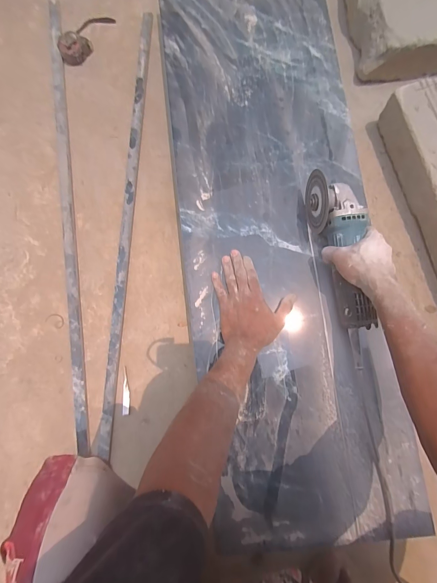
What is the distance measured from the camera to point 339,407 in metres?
0.542

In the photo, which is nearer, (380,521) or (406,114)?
(380,521)

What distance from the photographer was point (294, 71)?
640mm

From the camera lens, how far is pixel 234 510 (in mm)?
524

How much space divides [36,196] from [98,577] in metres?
0.779

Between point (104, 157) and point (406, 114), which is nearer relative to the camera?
point (406, 114)

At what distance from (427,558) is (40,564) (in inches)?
26.98

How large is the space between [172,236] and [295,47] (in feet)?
1.540

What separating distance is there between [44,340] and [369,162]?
0.838 meters

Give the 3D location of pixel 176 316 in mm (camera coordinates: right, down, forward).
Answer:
(-94, 56, 690)

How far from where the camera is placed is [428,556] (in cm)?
58.5

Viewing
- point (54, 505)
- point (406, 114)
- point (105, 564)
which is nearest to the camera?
point (105, 564)

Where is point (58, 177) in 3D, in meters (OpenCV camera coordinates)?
(-0.385, -0.274, 0.754)

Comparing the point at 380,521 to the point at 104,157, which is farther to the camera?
the point at 104,157

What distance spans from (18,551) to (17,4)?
3.896ft

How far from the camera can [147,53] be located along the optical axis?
785 mm

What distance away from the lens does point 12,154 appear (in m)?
0.768

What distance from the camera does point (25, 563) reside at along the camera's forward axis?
0.267 meters

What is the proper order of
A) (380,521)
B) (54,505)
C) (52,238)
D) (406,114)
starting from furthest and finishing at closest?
1. (52,238)
2. (406,114)
3. (380,521)
4. (54,505)

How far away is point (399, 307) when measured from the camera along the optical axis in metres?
0.412

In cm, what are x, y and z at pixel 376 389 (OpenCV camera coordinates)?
(27.5, 17.1, 54.4)

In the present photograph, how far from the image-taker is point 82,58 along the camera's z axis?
30.96 inches

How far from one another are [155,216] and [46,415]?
495 mm
